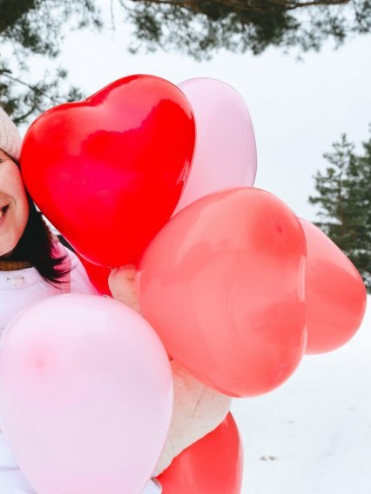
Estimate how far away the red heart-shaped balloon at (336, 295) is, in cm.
117.8
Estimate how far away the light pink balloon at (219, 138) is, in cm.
115.6
